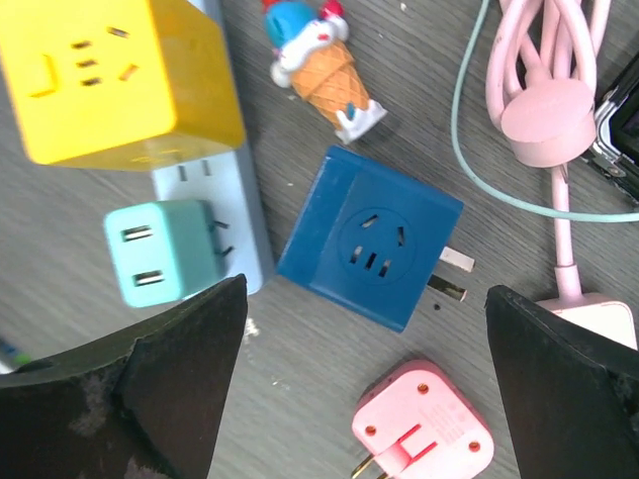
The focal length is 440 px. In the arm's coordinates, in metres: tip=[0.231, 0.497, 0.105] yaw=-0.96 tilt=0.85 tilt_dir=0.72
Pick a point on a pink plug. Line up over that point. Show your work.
Pink plug: pixel (423, 425)
Spot straight below the gripper: (373, 283)
Error right in the picture ≈ 0.019 m
Error up in the picture ≈ -0.079 m
Picture right, in the arm's axes = (cos(yaw), sin(yaw)) = (cos(-0.96), sin(-0.96)) = (0.574, -0.819)
Picture up, in the arm's axes = (-sin(yaw), cos(yaw)) = (0.819, 0.574)
Move = error right × picture right + error up × picture up = 0.019 × (0.574, -0.819) + (-0.079) × (0.819, 0.574) = (-0.054, -0.061) m
Target = tip + move = (0.231, 0.497) + (-0.054, -0.061) = (0.177, 0.436) m
Distance to move = √((-0.054)² + (-0.061)²) = 0.081 m
Lined up before moving (within 0.02 m)? 0.081 ≥ 0.02, so no
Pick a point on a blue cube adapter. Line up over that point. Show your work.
Blue cube adapter: pixel (372, 247)
Spot straight below the gripper: (373, 283)
Error right in the picture ≈ -0.001 m
Error up in the picture ≈ 0.014 m
Picture right, in the arm's axes = (cos(yaw), sin(yaw)) = (cos(-0.96), sin(-0.96)) = (0.574, -0.819)
Picture up, in the arm's axes = (-sin(yaw), cos(yaw)) = (0.819, 0.574)
Move = error right × picture right + error up × picture up = -0.001 × (0.574, -0.819) + 0.014 × (0.819, 0.574) = (0.011, 0.009) m
Target = tip + move = (0.231, 0.497) + (0.011, 0.009) = (0.242, 0.506) m
Distance to move = √(0.011² + 0.009²) = 0.014 m
Lined up before moving (within 0.02 m)? 0.014 < 0.02, so yes
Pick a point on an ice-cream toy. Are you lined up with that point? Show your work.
Ice-cream toy: pixel (323, 67)
Spot straight below the gripper: (373, 283)
Error right in the picture ≈ -0.026 m
Error up in the picture ≈ 0.094 m
Picture right, in the arm's axes = (cos(yaw), sin(yaw)) = (cos(-0.96), sin(-0.96)) = (0.574, -0.819)
Picture up, in the arm's axes = (-sin(yaw), cos(yaw)) = (0.819, 0.574)
Move = error right × picture right + error up × picture up = -0.026 × (0.574, -0.819) + 0.094 × (0.819, 0.574) = (0.062, 0.075) m
Target = tip + move = (0.231, 0.497) + (0.062, 0.075) = (0.293, 0.572) m
Distance to move = √(0.062² + 0.075²) = 0.097 m
Lined up (within 0.02 m)? 0.097 ≥ 0.02, so no
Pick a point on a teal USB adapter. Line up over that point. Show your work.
Teal USB adapter: pixel (160, 253)
Spot straight below the gripper: (373, 283)
Error right in the picture ≈ -0.082 m
Error up in the picture ≈ 0.012 m
Picture right, in the arm's axes = (cos(yaw), sin(yaw)) = (cos(-0.96), sin(-0.96)) = (0.574, -0.819)
Picture up, in the arm's axes = (-sin(yaw), cos(yaw)) = (0.819, 0.574)
Move = error right × picture right + error up × picture up = -0.082 × (0.574, -0.819) + 0.012 × (0.819, 0.574) = (-0.037, 0.074) m
Target = tip + move = (0.231, 0.497) + (-0.037, 0.074) = (0.194, 0.571) m
Distance to move = √((-0.037)² + 0.074²) = 0.083 m
Lined up before moving (within 0.02 m)? 0.083 ≥ 0.02, so no
